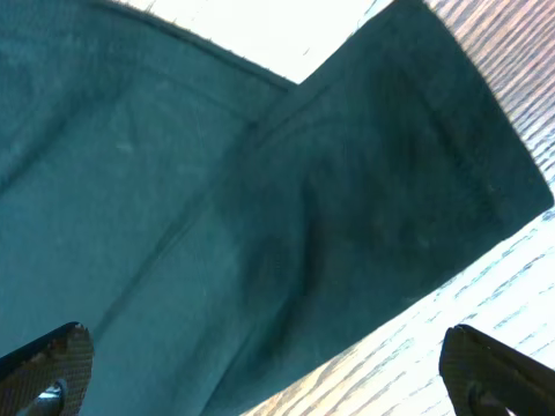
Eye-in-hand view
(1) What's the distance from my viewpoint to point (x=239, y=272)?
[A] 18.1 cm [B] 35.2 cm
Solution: [A]
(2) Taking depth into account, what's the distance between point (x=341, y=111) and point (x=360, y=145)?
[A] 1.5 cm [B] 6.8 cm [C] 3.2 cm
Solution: [A]
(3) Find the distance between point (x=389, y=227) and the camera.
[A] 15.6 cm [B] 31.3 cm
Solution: [A]
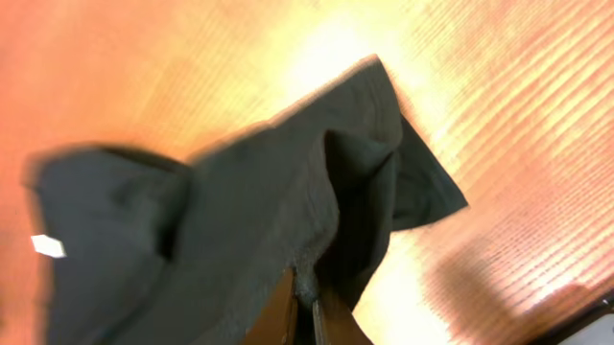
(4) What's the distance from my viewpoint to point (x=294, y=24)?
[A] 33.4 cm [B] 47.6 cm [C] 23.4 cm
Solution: [A]
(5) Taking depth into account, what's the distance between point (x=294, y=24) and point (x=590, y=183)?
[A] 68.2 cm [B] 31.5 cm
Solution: [B]
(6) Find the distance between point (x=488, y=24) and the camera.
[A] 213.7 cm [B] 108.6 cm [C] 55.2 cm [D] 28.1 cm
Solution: [D]
